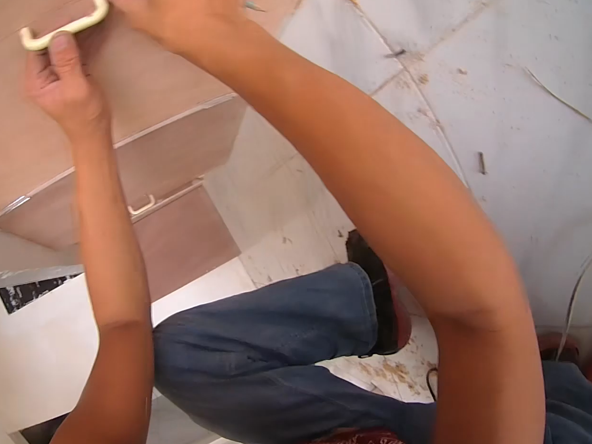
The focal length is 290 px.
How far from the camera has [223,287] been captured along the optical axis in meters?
1.474

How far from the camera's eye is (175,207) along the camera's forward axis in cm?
130.3

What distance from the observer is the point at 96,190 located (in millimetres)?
253

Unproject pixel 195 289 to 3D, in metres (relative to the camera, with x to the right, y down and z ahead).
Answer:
(-0.498, 0.348, 1.396)

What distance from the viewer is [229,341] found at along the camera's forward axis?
1.175 ft

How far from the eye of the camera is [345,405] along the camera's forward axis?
375 millimetres

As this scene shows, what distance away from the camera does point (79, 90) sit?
0.180 metres

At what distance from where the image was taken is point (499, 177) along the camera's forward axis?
293 mm

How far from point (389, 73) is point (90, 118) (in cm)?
35.6

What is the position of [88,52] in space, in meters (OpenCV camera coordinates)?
(-0.202, -0.175, 0.204)

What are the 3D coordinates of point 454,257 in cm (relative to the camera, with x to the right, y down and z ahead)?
(8.8, 2.0, 14.3)

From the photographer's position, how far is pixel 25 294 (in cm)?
109.8

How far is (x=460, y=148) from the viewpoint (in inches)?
12.56
